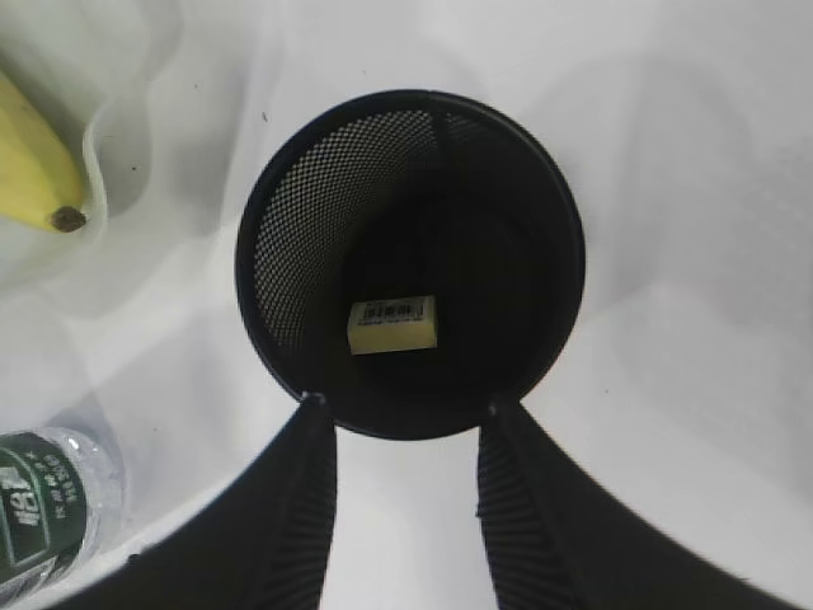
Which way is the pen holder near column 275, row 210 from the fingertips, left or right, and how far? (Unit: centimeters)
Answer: About 3.1 cm to the left, I think.
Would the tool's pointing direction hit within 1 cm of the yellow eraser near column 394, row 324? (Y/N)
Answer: N
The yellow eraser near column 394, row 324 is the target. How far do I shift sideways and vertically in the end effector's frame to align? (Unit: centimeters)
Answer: Move 0.1 cm to the left and 3.2 cm down.
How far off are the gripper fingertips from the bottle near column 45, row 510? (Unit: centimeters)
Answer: The gap is 16.0 cm.
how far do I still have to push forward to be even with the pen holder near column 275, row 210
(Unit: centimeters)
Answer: The pen holder near column 275, row 210 is 5.3 cm ahead.
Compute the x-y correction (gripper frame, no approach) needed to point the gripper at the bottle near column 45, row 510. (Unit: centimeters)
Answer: The sideways and vertical offset from the gripper's axis to the bottle near column 45, row 510 is 12.0 cm to the left and 8.4 cm down.
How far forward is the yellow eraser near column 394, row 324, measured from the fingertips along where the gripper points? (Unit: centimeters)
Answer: 9.5 cm ahead.
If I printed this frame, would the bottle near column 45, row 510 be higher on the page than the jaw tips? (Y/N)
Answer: N.
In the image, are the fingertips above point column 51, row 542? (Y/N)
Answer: Y.
